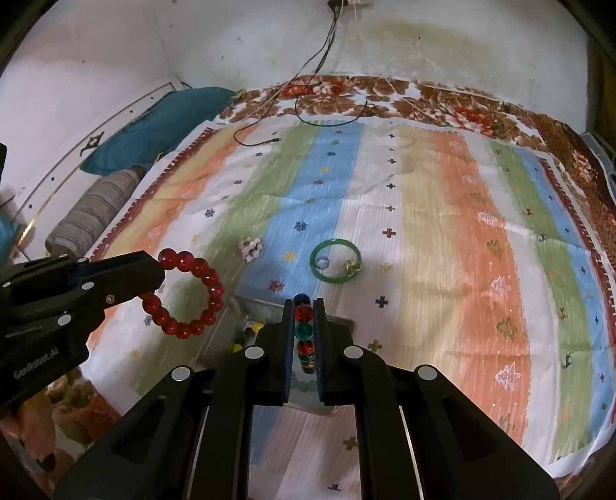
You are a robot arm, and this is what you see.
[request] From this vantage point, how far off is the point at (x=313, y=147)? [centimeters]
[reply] About 54.7 cm
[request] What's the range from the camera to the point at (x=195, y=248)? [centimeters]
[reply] About 38.6 cm
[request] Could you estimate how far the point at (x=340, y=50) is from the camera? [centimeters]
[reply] About 67.9 cm
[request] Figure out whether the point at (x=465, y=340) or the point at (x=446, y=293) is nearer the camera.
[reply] The point at (x=465, y=340)
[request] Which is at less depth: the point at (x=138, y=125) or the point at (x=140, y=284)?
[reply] The point at (x=140, y=284)
